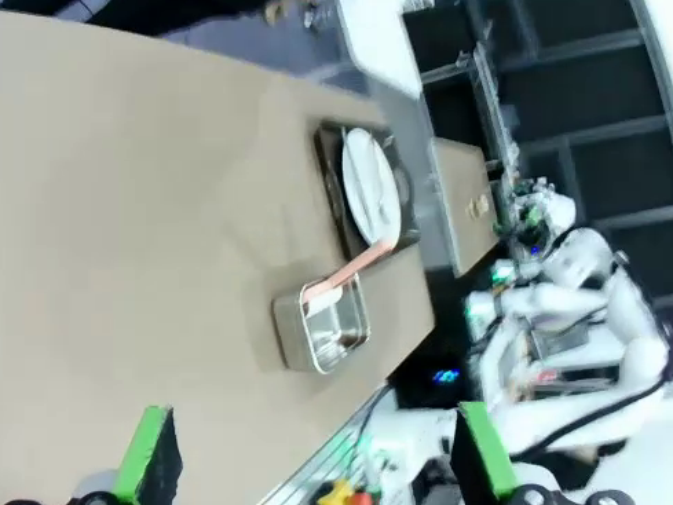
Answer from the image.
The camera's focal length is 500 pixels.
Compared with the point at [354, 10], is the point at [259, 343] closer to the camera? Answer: Yes
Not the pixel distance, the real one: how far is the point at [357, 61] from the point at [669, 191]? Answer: 391 centimetres
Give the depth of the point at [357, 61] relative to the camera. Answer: 120 centimetres
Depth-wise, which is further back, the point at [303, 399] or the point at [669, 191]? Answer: The point at [669, 191]
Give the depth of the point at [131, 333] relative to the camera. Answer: 46 centimetres
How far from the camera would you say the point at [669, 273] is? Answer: 385 centimetres
